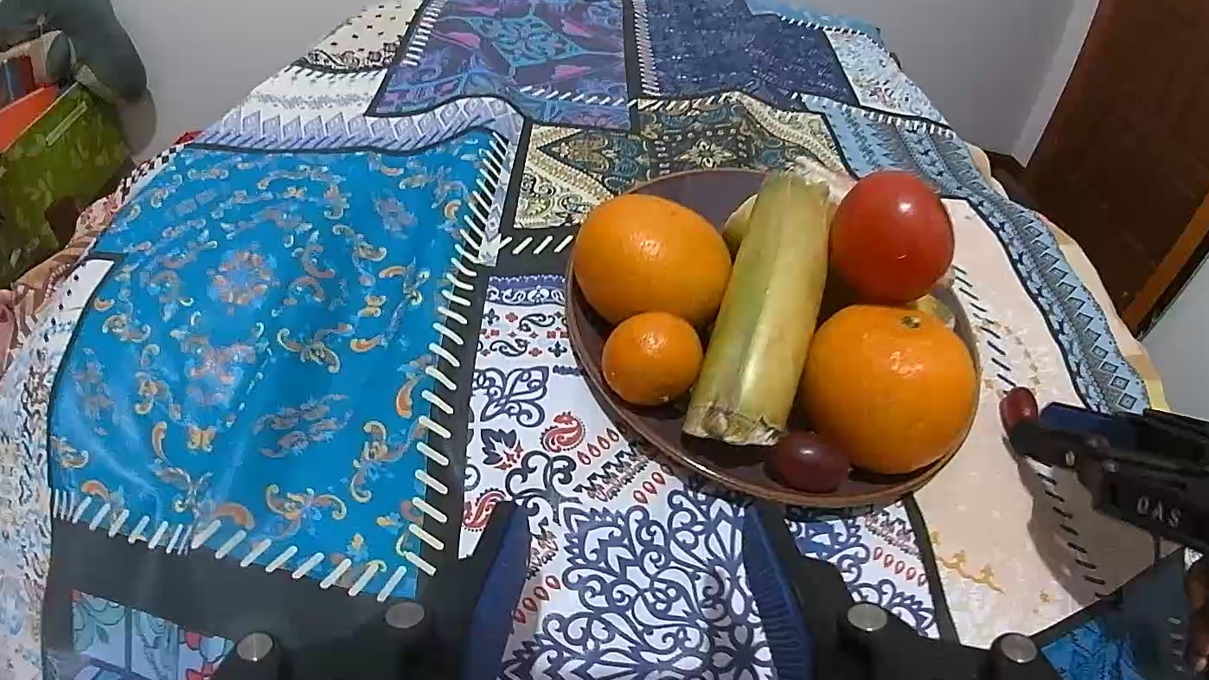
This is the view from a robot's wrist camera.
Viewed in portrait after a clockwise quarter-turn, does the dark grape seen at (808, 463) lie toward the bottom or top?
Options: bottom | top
bottom

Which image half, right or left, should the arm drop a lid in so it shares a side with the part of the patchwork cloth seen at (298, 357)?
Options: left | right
left

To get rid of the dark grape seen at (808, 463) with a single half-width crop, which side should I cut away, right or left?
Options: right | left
right

